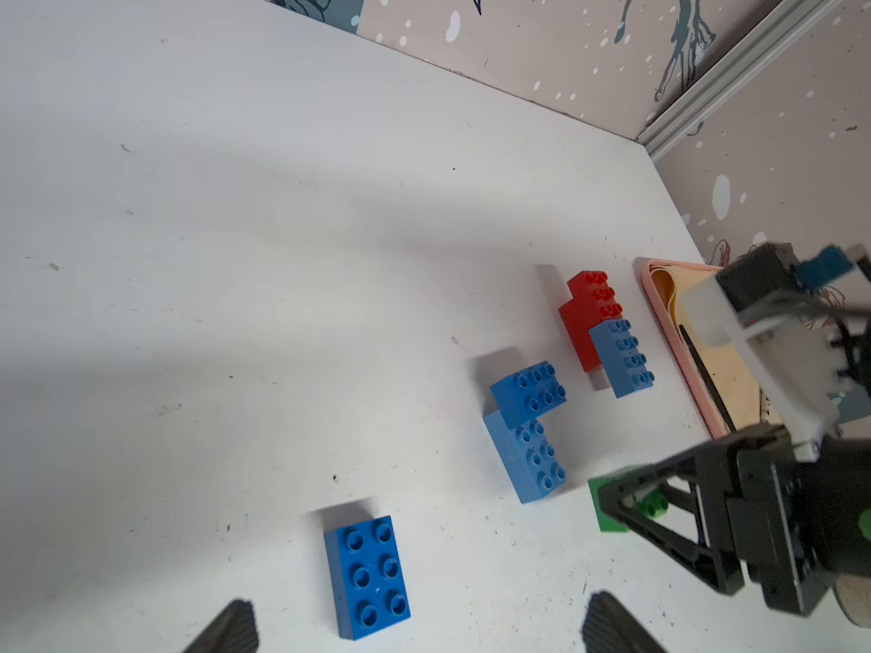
**Answer false or true: the light blue brick @ 532,460 is to the left of the lone dark blue brick @ 367,577. Return JSON.**
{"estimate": "false"}

**With only leftward moves allowed in the camera's view, which of the lone dark blue brick @ 367,577 or the light blue brick @ 532,460 should be moved to close the gap between them? Return JSON.**
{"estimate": "the light blue brick"}

**A shout from the camera bounces off each object. Which of the red bricks @ 588,308 or the lone dark blue brick @ 367,577 sends its echo back slower? Return JSON.**
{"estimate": "the red bricks"}

**With one ping from a sonar on the camera, would it pick up the echo off the red bricks @ 588,308 before the one off the lone dark blue brick @ 367,577? Return JSON.**
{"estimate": "no"}

